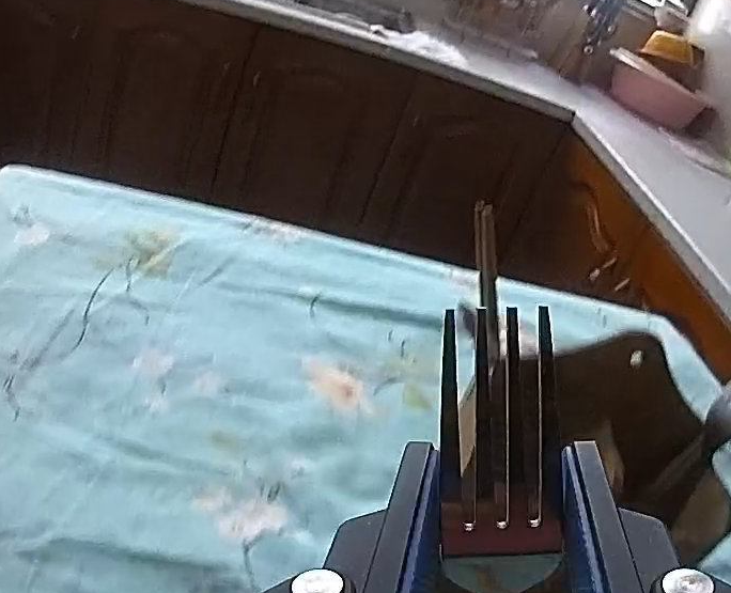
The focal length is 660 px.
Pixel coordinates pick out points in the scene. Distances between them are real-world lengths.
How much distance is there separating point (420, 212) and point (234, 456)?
3.902 ft

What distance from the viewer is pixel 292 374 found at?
50.2 centimetres

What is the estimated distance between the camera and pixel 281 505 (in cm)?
39.8

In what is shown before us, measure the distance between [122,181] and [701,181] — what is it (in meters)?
1.362

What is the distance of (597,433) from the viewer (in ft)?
1.123

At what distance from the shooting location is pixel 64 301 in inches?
18.83

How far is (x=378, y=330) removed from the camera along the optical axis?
57.9 centimetres

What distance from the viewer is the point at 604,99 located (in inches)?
67.85

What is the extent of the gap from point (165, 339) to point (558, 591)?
32.8cm

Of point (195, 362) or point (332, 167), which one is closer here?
point (195, 362)

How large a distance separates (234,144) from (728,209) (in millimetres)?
1107

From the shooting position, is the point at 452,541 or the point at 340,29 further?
the point at 340,29

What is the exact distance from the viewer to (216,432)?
0.431 m

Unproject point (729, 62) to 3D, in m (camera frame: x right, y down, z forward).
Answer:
(1.100, -0.742, 1.732)

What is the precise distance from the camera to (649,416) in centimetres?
33.9

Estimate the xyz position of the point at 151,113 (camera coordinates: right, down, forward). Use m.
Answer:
(-0.494, -0.401, 1.396)

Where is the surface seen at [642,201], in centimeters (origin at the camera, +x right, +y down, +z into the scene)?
(50.4, -17.7, 112.8)

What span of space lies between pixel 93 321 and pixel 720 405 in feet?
1.426

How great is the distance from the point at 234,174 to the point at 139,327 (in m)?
1.052

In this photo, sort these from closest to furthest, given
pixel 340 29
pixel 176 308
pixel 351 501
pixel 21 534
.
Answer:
pixel 21 534 < pixel 351 501 < pixel 176 308 < pixel 340 29

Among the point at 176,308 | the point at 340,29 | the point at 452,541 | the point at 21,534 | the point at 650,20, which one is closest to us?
the point at 452,541

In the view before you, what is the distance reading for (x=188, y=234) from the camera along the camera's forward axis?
23.81 inches

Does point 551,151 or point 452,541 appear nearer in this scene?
point 452,541
